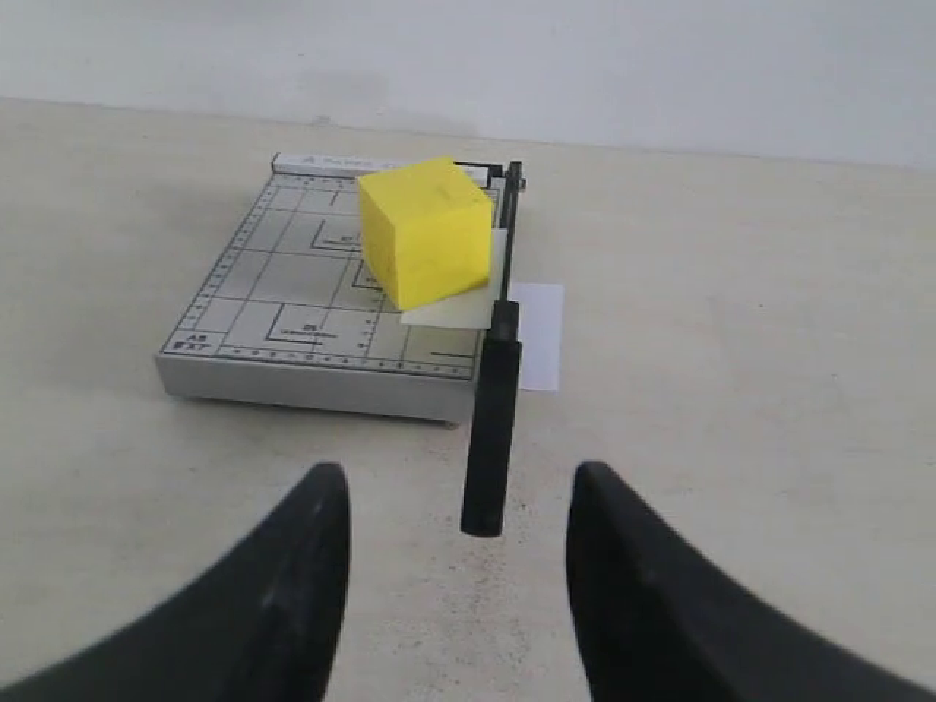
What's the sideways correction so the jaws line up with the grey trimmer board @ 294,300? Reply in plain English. That's 99 millimetres to the left.
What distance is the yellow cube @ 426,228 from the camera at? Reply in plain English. 396 millimetres, roughly.
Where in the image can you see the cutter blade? 493,417
